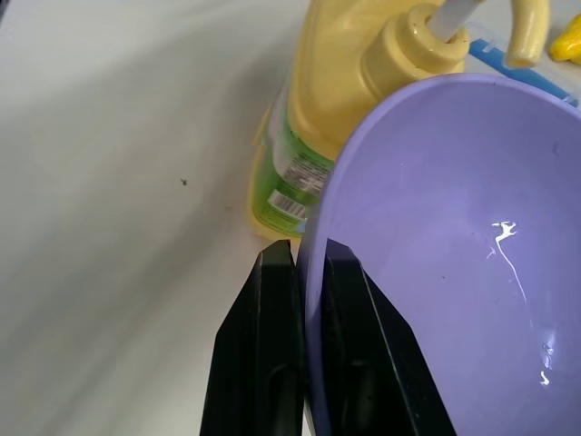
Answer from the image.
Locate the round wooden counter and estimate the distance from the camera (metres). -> No round wooden counter in this image.
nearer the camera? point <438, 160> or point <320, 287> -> Point <320, 287>.
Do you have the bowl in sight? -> Yes.
